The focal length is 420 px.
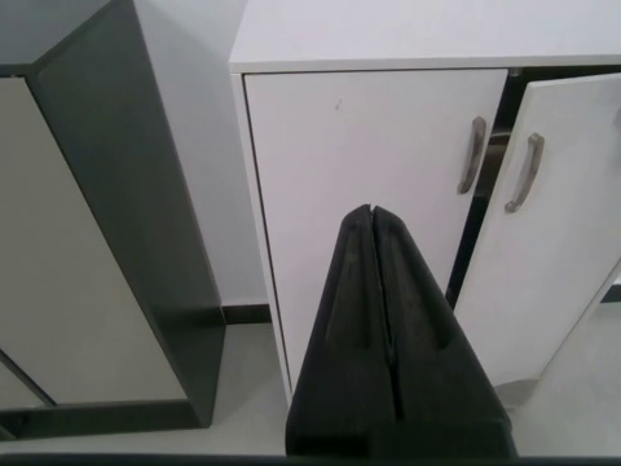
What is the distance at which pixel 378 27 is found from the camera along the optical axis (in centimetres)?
40.7

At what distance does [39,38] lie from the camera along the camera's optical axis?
1.357 ft

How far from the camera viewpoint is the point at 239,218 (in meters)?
0.807

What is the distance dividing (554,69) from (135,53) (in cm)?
49.6

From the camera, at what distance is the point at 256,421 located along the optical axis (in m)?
0.839

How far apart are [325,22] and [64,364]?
612 millimetres

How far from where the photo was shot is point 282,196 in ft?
1.485

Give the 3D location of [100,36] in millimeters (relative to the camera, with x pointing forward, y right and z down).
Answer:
(481, -230, -215)

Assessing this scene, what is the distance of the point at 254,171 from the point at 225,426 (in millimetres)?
609

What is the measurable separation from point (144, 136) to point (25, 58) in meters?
0.216

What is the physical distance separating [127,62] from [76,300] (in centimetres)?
30.9

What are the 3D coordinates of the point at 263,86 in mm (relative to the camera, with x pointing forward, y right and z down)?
(374, -41, -128)

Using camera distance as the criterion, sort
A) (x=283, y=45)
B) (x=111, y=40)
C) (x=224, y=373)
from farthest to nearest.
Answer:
(x=224, y=373), (x=111, y=40), (x=283, y=45)

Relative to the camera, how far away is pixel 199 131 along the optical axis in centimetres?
68.9

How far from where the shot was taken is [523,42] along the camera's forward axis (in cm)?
37.9

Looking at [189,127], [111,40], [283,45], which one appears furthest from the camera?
[189,127]

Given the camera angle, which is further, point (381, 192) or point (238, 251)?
point (238, 251)

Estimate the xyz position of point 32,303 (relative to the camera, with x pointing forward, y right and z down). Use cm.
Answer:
(56.4, -35.6, 9.1)

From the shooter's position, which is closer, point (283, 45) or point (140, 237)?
point (283, 45)

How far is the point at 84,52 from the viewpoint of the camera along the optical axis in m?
0.447

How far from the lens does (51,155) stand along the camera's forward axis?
0.420 metres

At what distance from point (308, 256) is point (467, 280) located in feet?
0.695
